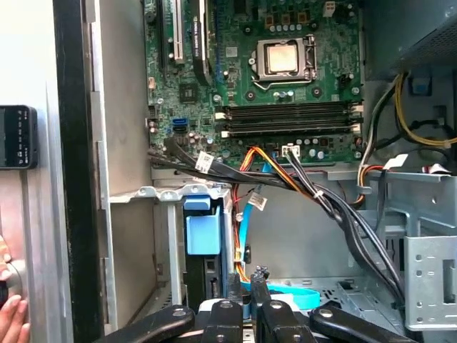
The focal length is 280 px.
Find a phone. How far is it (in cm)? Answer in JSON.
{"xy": [18, 119], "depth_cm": 34.4}
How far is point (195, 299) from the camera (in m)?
0.20
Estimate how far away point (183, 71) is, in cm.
32.7
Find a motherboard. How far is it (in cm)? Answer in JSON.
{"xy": [246, 74], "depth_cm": 32.3}
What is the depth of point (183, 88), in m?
0.33
